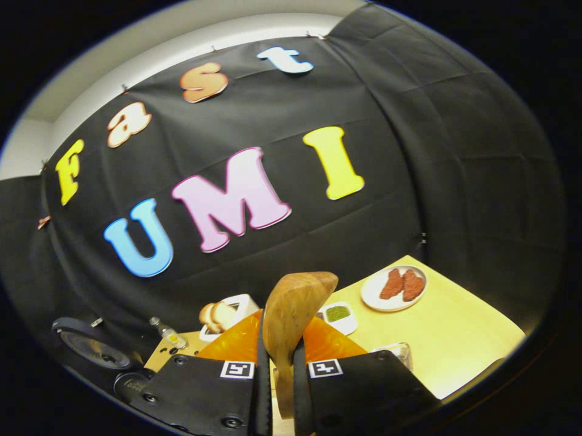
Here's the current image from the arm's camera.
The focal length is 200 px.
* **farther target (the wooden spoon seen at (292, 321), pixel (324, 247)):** Pixel (324, 247).
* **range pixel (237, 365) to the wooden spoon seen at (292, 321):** 0.036 metres.
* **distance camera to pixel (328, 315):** 0.507 metres.
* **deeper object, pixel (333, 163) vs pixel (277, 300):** Pixel (333, 163).
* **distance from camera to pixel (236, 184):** 0.639 metres.
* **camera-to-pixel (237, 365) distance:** 0.058 metres.
